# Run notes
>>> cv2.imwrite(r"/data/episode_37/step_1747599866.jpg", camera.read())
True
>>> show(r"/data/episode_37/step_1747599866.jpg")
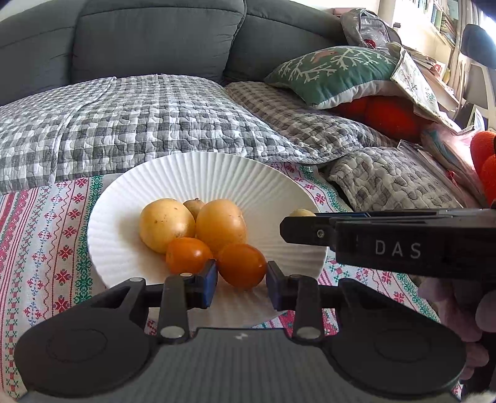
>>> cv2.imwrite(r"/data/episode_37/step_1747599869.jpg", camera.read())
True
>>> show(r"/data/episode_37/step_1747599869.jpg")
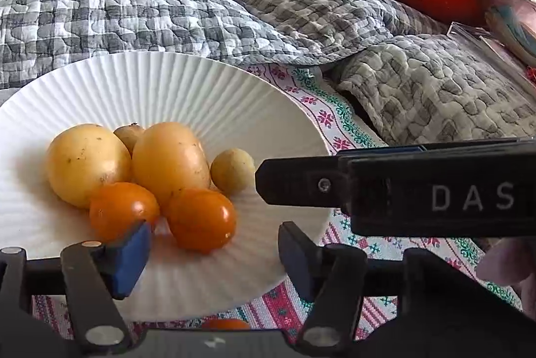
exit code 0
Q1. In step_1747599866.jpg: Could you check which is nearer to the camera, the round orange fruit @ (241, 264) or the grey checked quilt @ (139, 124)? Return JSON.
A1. {"value": "round orange fruit"}

